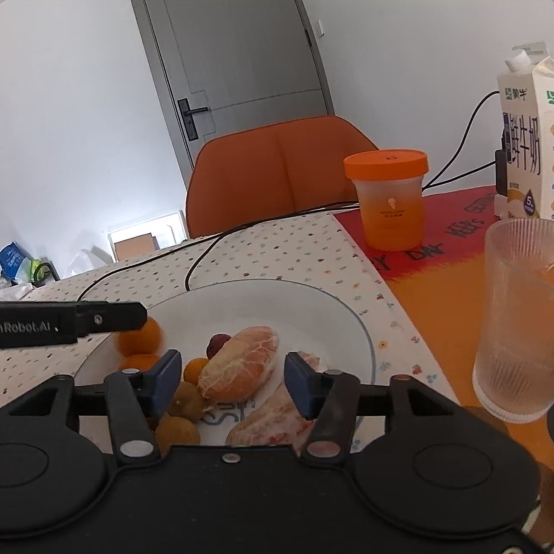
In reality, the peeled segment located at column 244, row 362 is 0.037m wide.
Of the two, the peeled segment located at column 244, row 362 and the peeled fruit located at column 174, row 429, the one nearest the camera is the peeled fruit.
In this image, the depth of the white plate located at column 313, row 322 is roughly 0.222m.
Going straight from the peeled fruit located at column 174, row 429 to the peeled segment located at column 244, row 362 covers 0.062m.
